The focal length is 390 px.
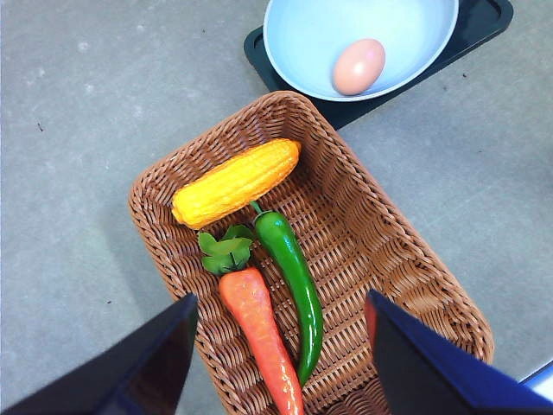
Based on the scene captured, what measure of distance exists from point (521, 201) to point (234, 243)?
270mm

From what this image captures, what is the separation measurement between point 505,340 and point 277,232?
0.216 meters

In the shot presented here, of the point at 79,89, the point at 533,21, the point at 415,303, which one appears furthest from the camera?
the point at 79,89

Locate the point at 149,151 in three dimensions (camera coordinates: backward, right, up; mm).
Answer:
(-460, -162, 65)

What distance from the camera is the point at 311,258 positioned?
0.375 metres

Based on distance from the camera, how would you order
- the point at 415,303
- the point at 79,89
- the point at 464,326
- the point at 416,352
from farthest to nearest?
the point at 79,89, the point at 415,303, the point at 464,326, the point at 416,352

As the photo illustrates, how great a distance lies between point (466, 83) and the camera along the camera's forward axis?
420 millimetres

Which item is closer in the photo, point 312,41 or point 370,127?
point 370,127

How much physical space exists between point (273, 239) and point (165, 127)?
214mm

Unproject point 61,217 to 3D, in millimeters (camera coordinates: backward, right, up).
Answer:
(-451, -258, -12)

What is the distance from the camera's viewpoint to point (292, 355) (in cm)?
34.7

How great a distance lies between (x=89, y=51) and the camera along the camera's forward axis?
526 millimetres

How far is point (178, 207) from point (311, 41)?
24.8 cm

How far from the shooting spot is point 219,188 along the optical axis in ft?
1.183

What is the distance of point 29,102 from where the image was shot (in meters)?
0.515

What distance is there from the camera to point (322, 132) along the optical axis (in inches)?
14.01

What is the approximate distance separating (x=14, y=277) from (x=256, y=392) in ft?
1.012

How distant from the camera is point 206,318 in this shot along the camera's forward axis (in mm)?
336

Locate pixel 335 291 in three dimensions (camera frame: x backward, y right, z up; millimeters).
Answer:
(-361, 44, -78)

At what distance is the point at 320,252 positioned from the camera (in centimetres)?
37.5

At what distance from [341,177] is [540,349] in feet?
0.726

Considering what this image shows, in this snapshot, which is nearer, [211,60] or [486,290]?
[486,290]

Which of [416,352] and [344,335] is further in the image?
[344,335]
